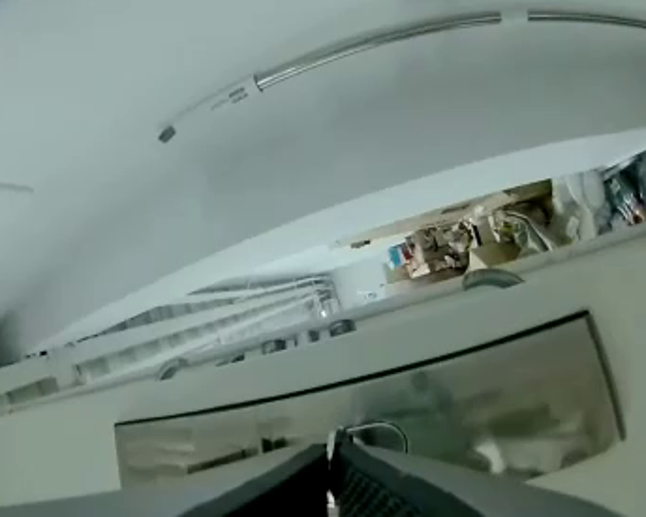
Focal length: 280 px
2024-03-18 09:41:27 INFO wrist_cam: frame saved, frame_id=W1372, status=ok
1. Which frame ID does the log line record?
The log line records the frame ID W1372.
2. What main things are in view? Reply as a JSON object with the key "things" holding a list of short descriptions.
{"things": ["dark gripper fingers", "pale panel with a dark-edged glossy window", "curved metal bar", "white slatted rack", "cluttered pile of items"]}
3. Tell me the distance from the viewpoint to the surface at (115, 448). Answer in metres. Tell me briefly.
I'd estimate 0.171 m.
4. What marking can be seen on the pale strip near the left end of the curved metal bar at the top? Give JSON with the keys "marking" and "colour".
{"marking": "small, unreadable print", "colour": "dark"}
5. What's the camera's distance to the surface at (107, 454) (metres)? Tell me briefly.
It's roughly 0.173 m from the lens.
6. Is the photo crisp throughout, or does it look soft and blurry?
The photo looks soft and blurry, with little fine detail.
7. The point at pixel (483, 397) — depth (metres)? Tell me briefly.
Its depth is about 0.105 m.
8. Does the camera see the point at pixel (367, 435) from a shorter distance than the surface at (421, 55)? Answer yes or no.
Yes.
